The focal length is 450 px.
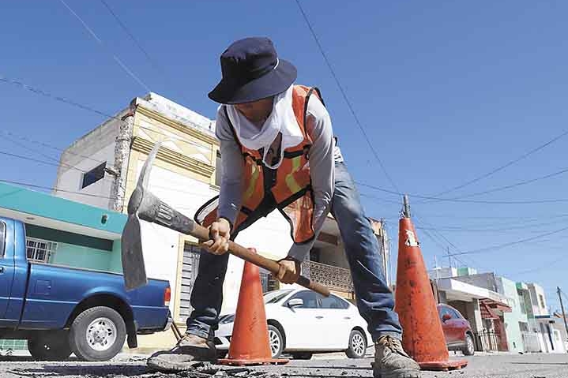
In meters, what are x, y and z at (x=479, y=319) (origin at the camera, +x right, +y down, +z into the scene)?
(13.80, 9.18, 31.88)

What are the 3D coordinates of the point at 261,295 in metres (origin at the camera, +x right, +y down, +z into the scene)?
(-0.27, 1.30, 5.46)

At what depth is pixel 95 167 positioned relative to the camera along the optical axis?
13.8 meters

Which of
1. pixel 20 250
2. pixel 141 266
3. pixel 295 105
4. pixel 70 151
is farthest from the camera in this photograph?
pixel 70 151

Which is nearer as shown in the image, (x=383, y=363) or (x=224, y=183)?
(x=383, y=363)

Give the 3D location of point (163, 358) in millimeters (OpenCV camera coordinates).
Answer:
(-699, 987, 2579)

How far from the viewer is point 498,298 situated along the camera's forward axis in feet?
109

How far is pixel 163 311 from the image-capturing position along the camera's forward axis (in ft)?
20.9

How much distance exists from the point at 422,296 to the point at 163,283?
164 inches

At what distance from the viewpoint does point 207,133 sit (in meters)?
14.9

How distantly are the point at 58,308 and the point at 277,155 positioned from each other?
13.5ft

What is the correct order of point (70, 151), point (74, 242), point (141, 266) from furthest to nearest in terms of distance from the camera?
point (70, 151)
point (74, 242)
point (141, 266)

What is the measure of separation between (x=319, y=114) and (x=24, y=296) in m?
4.39

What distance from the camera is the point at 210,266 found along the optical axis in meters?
3.01

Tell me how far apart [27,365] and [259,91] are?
263 cm

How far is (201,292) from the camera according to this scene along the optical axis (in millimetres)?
2979

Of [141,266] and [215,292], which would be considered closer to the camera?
[141,266]

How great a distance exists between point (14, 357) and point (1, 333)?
917mm

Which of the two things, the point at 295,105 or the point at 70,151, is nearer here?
the point at 295,105

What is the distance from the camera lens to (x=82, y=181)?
1445 centimetres

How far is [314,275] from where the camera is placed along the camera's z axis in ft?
58.6

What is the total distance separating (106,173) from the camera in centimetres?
1279

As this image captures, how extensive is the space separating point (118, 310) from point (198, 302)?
367cm
